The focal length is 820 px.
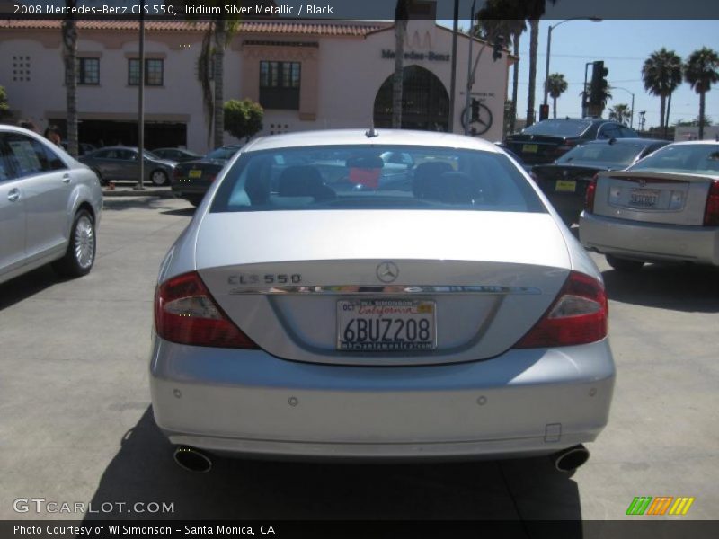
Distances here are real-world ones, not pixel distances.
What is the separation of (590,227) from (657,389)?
352 centimetres

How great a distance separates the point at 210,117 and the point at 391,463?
111ft

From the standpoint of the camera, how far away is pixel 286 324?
296 centimetres

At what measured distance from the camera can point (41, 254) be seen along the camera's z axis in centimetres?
712

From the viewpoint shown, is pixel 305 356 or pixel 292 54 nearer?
pixel 305 356

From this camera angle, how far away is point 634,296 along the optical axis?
793 centimetres

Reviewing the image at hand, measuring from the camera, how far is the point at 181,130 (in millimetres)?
42156

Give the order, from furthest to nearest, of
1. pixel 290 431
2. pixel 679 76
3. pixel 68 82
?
pixel 679 76, pixel 68 82, pixel 290 431

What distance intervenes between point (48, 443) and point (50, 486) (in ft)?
1.65

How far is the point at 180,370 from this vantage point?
2967 millimetres

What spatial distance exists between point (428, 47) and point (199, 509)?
40618 millimetres

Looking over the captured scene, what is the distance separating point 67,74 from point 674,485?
18283mm

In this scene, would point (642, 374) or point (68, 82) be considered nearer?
point (642, 374)

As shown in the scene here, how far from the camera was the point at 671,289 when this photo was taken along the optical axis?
8.30 m

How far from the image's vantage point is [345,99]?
41.7m

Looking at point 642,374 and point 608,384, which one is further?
point 642,374

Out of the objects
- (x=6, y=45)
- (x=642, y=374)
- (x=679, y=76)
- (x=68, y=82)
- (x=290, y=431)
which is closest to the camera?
(x=290, y=431)

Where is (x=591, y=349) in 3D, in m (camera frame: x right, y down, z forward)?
(0.88, 0.30, 3.09)

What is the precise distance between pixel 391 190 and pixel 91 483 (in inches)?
77.4

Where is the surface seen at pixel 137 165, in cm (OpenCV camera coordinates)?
(-678, -316, 2484)

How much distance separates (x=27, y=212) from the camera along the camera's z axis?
6.79 metres

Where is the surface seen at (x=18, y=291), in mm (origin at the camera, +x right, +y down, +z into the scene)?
(-3133, 202, 7488)

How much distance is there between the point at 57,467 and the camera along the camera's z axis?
12.4 ft
